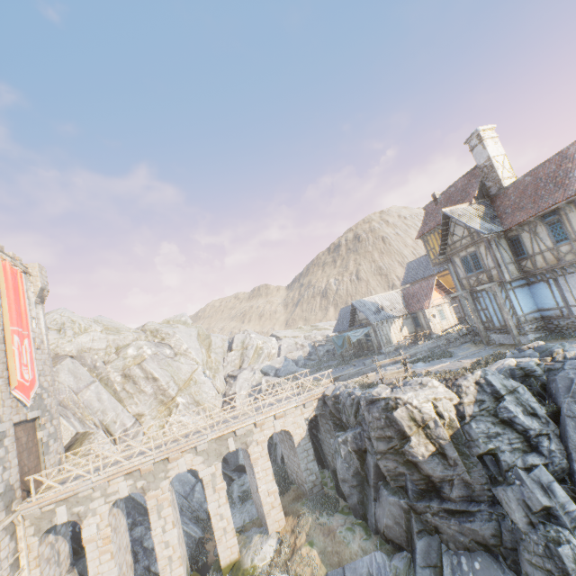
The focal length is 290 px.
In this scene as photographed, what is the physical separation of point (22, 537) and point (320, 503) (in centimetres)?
1546

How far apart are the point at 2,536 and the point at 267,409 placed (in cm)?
1328

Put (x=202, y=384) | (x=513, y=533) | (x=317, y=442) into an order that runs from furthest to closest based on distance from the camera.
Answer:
(x=202, y=384)
(x=317, y=442)
(x=513, y=533)

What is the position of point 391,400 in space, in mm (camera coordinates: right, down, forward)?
(5025, 5416, 13922)

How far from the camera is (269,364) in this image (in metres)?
38.6

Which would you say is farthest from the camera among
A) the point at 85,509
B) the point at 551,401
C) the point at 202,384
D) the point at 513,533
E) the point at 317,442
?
the point at 202,384

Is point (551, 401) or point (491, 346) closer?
point (551, 401)

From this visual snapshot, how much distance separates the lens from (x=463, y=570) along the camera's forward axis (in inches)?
448

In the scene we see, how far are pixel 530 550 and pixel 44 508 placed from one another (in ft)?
69.4

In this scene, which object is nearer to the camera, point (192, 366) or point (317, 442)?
point (317, 442)

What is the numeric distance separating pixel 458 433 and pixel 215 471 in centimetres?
1358

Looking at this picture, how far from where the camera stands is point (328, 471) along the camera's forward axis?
885 inches

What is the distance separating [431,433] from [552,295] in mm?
11951

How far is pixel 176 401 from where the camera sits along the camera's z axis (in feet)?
104

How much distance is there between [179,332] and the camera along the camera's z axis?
39438mm

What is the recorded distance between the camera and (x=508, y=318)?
59.3 feet

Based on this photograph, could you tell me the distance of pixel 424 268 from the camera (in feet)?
124

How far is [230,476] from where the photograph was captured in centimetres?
2769

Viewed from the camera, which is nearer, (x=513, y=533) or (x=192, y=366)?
(x=513, y=533)

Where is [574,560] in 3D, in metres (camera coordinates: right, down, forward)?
(9.17, 8.71, 9.21)

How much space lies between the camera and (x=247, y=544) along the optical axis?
17703 millimetres

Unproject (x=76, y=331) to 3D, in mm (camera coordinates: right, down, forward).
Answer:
(-22573, 4649, 30672)

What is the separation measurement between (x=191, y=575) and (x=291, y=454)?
30.0 feet
